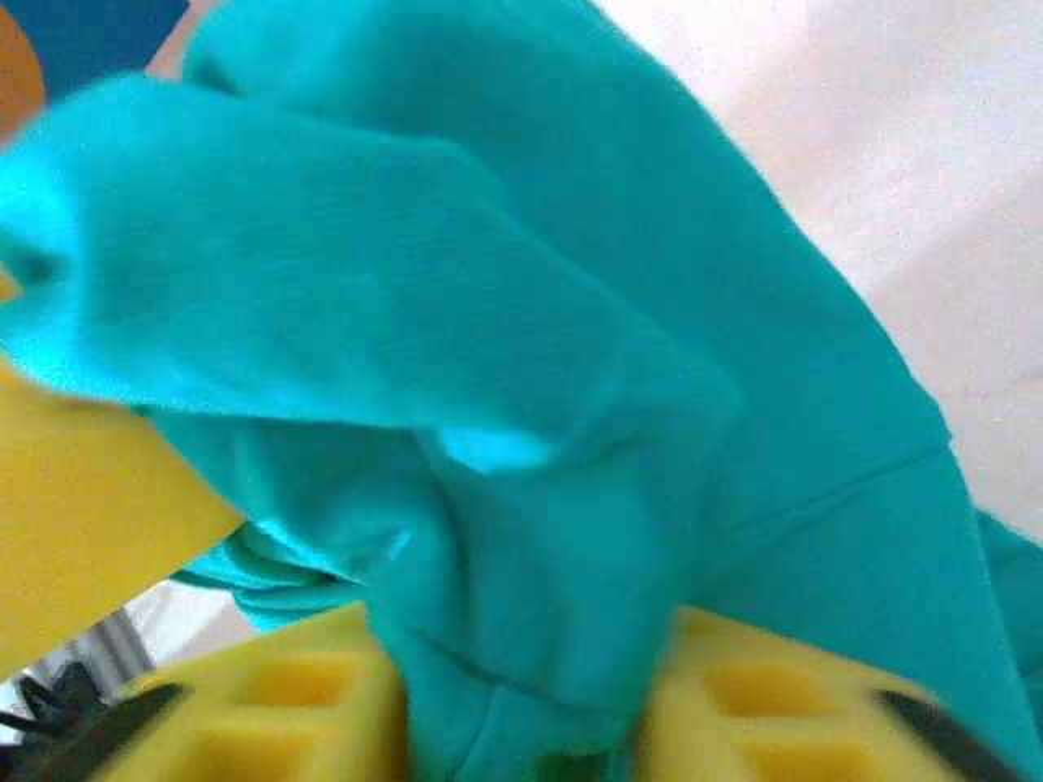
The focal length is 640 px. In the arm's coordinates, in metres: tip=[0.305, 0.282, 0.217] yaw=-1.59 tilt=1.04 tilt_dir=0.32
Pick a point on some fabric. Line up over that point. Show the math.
Fabric: pixel (538, 491)
Spot straight below the gripper: (527, 619)
Error right in the image ≈ 0.019 m
Error up in the image ≈ 0.007 m
Image right, in the arm's axes = (cos(yaw), sin(yaw)) = (cos(-1.59), sin(-1.59)) = (-0.019, -1.000)
Image up, in the arm's axes = (-sin(yaw), cos(yaw)) = (1.000, -0.019)
Move = error right × image right + error up × image up = 0.019 × (-0.019, -1.000) + 0.007 × (1.000, -0.019) = (0.007, -0.019) m
New position = tip + move = (0.305, 0.282) + (0.007, -0.019) = (0.312, 0.263) m
Distance to move = √(0.007² + (-0.019)²) = 0.02025 m
Lined up before the move (within 0.02 m)? 0.02025 ≥ 0.02, so no
